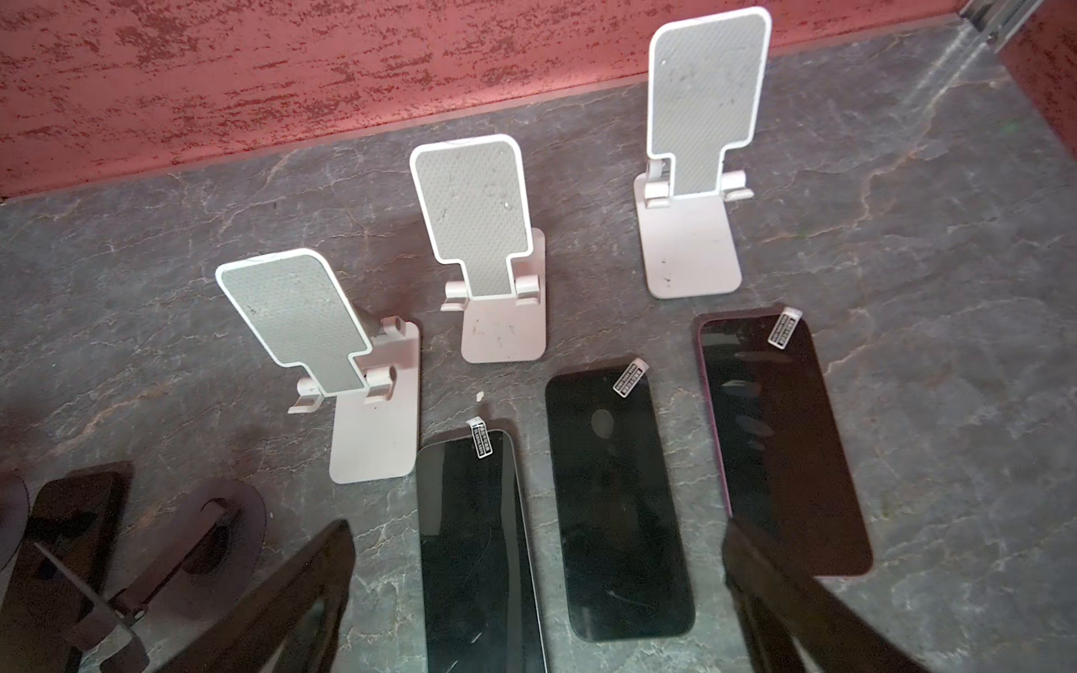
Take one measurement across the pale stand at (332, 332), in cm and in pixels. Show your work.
Physical span ≈ 15.6 cm
Edge pixels: (288, 251), (408, 473)
Span in the image = √((408 − 288)² + (473 − 251)²) = 252 px
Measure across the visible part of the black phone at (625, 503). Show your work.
Physical span ≈ 7.1 cm
Edge pixels: (558, 512), (671, 498)
Span in the image = √((671 − 558)² + (512 − 498)²) = 114 px
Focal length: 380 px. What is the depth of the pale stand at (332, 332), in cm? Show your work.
Depth = focal length × physical span ÷ span in the image = 380 × 15.6 ÷ 252 = 23.5 cm
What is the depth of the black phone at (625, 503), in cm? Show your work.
Depth = focal length × physical span ÷ span in the image = 380 × 7.1 ÷ 114 = 23.7 cm
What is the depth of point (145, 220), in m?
0.42
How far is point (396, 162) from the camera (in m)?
0.39
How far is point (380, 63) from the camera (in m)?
0.38
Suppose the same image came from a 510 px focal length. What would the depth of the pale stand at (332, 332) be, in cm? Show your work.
Depth = focal length × physical span ÷ span in the image = 510 × 15.6 ÷ 252 = 31.6 cm
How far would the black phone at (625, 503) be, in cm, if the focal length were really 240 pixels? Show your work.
Depth = focal length × physical span ÷ span in the image = 240 × 7.1 ÷ 114 = 14.9 cm
